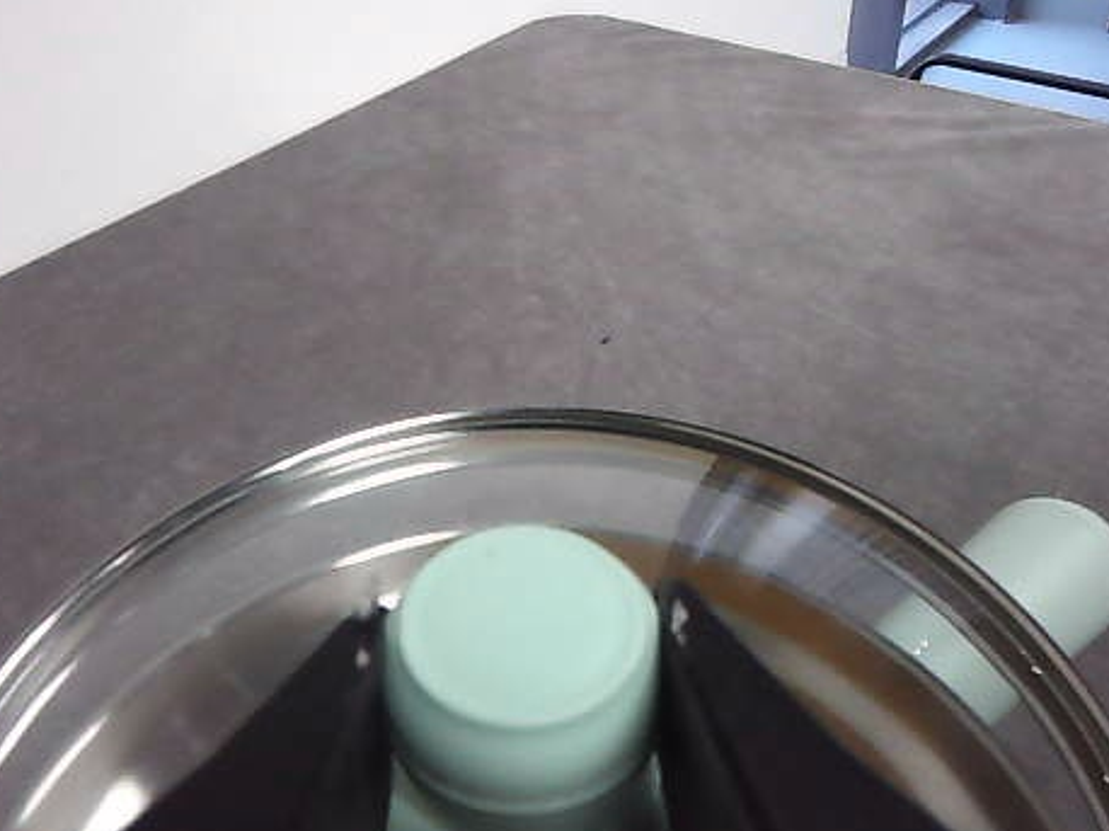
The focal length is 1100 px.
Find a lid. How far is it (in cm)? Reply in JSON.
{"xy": [115, 696], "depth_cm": 16.1}
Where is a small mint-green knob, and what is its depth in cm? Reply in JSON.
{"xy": [519, 684], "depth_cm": 10.5}
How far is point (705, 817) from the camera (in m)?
0.088
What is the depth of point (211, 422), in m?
0.469
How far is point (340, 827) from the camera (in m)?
0.088
